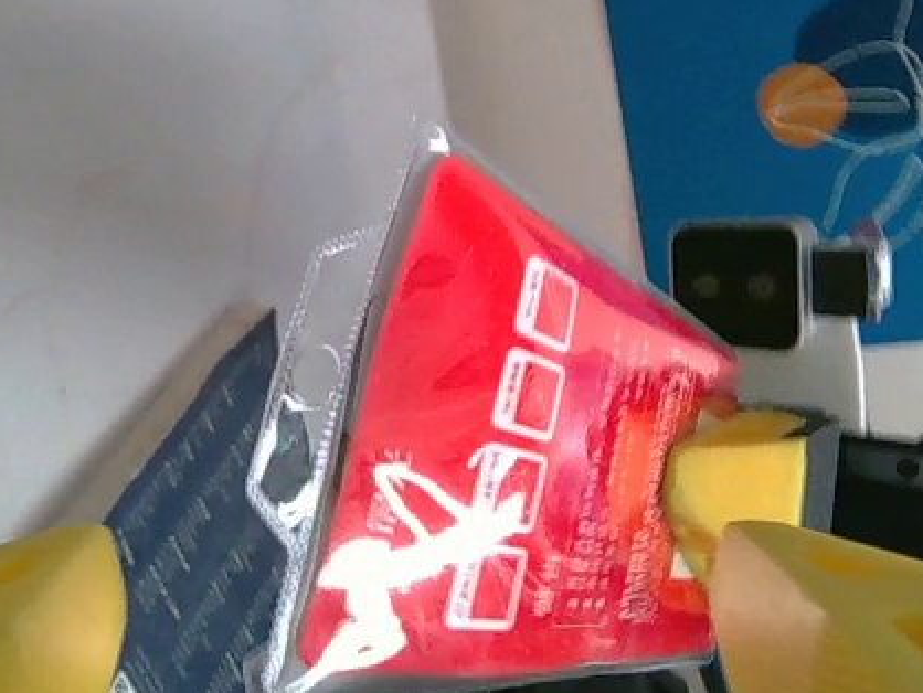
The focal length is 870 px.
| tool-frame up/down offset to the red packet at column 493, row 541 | down: 37 mm |
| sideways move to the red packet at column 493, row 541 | right: 13 mm |
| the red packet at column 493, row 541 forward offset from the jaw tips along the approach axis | 41 mm |
